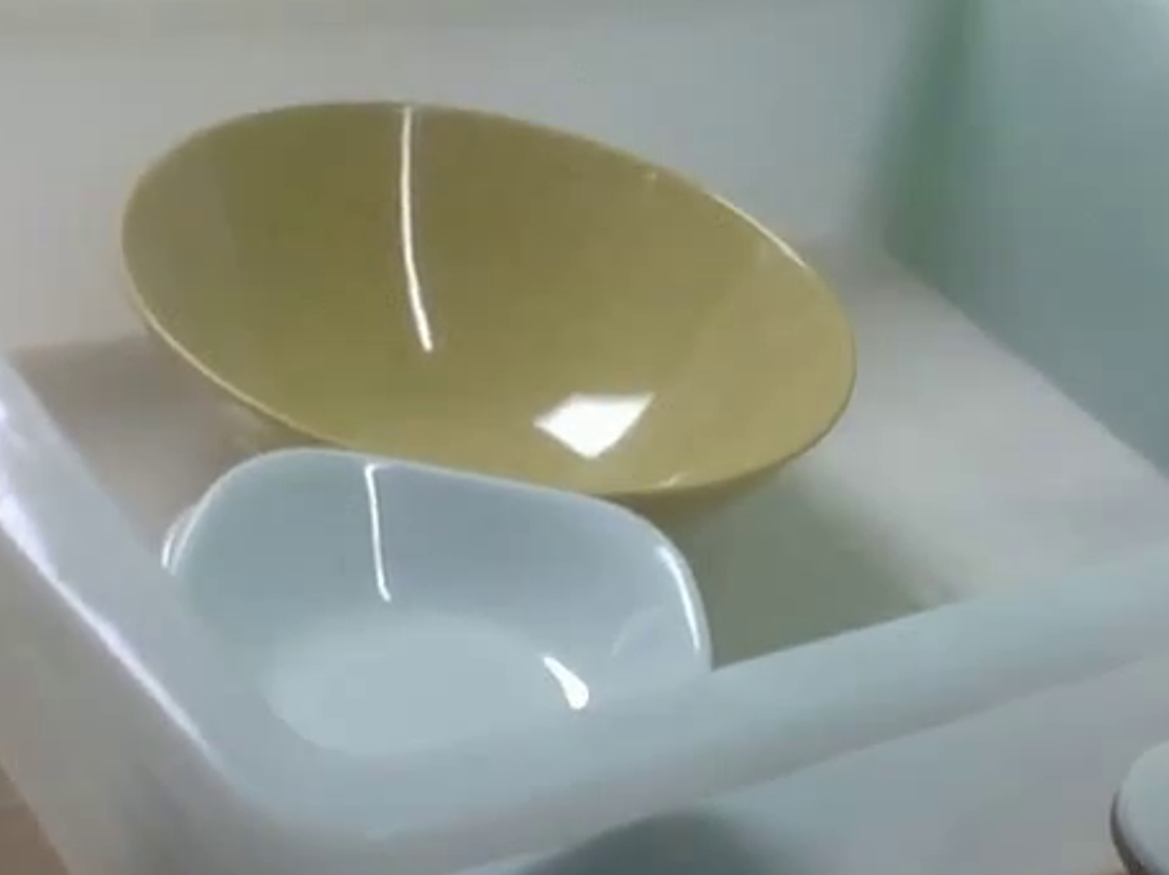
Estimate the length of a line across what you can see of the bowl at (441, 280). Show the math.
Real size ≈ 22.6 cm
Edge pixels: (125, 224), (853, 364)
Apparent size = sqrt((853 - 125)^2 + (364 - 224)^2) = 741 px
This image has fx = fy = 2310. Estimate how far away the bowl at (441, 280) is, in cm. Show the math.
Distance = focal length * real size / apparent size = 2310 * 22.6 / 741 = 70.5 cm
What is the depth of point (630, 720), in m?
0.460
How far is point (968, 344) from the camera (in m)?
0.903
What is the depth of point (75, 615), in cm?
44.8
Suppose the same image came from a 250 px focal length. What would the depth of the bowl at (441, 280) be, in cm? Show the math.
Distance = focal length * real size / apparent size = 250 * 22.6 / 741 = 7.6 cm
